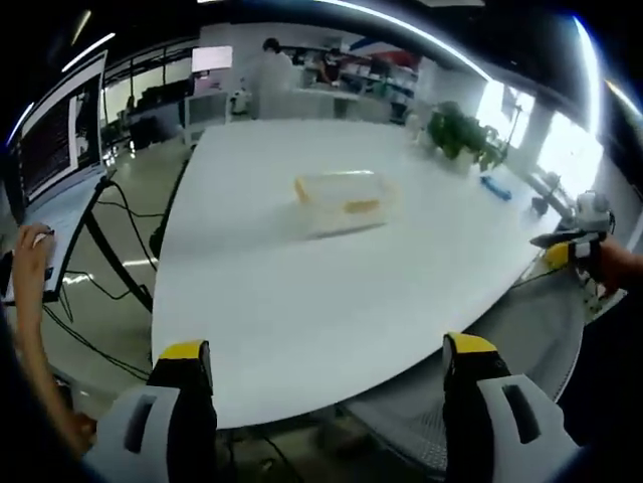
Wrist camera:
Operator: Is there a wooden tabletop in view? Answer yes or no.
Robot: no
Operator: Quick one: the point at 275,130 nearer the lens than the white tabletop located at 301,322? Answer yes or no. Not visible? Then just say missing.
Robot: no
